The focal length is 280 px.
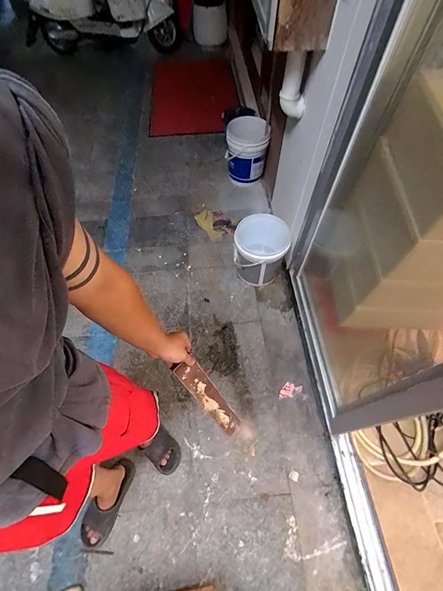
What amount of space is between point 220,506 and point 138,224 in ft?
5.591

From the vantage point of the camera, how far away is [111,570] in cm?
106.4

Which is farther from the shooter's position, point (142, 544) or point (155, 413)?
point (142, 544)

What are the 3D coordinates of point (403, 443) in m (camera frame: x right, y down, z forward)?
(0.766, 0.620, 1.182)

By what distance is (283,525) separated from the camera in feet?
3.699

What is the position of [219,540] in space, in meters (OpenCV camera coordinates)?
(-0.007, 0.961, 1.104)

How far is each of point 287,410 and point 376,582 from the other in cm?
63.2

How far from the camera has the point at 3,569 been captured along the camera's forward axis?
41.86 inches

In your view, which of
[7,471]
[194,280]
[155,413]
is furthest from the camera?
[194,280]

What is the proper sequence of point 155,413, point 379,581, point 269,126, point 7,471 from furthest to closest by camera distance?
point 269,126
point 379,581
point 155,413
point 7,471

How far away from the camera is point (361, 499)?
111.9cm

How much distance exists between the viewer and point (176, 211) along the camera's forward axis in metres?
2.086

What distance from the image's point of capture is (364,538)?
1.063m

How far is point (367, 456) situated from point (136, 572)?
1007 mm

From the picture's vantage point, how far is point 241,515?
1145mm

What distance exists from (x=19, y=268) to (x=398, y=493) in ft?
4.757

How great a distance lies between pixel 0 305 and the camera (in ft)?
0.743

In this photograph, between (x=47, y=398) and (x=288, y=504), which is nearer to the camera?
(x=47, y=398)

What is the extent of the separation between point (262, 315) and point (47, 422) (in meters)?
1.340

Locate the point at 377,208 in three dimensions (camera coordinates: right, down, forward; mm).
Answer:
(612, -341, 1102)

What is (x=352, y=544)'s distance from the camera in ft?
3.520

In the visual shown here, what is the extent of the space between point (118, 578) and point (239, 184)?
7.627 feet
